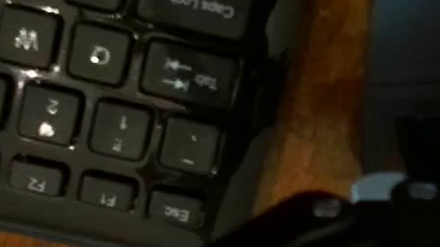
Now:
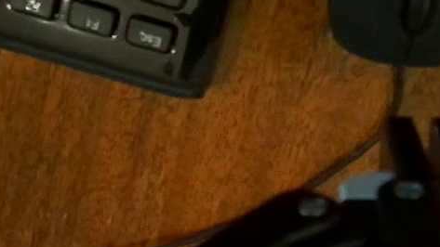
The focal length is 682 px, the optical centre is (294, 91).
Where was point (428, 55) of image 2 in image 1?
out of view
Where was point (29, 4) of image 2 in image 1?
[32, 182]
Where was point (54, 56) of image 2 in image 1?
[62, 237]
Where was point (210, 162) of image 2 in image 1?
out of view
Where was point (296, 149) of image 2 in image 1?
out of view
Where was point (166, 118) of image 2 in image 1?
out of view
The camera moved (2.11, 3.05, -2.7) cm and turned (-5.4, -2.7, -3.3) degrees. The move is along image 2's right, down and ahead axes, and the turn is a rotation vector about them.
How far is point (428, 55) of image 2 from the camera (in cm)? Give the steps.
In image 1: out of view, so can't triangulate
Estimated depth ≈ 22.6 cm
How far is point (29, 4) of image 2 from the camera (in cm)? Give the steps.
In image 1: (32, 182)
Lens distortion: small
Without the rotation = (32, 182) rotated by (5.4, 2.7, 3.3) degrees = (67, 102)
Parallax in y = 102 − 4 = 98 px
Pixels from centre = 102 − 91 = 11 px
Depth = (focal length × move down − pixels from centre × move ahead) / parallax = (682 × 3.05 − 11 × (-2.7)) / 98 = (2080.1 − (-29.7)) / 98 = 2109.8 / 98 = 21.5 cm
